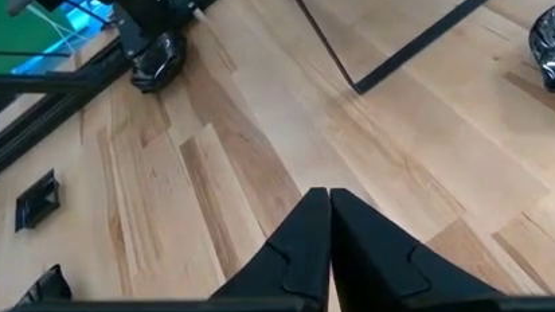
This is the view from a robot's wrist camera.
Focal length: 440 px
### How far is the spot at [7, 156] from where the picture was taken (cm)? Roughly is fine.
65 cm.

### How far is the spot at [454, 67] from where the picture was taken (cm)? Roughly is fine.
35 cm.

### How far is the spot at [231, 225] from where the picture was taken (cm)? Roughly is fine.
38 cm.

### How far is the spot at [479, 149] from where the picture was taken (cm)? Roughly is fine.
30 cm.

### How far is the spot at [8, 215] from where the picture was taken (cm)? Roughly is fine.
58 cm.

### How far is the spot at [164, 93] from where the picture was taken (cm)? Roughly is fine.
55 cm.

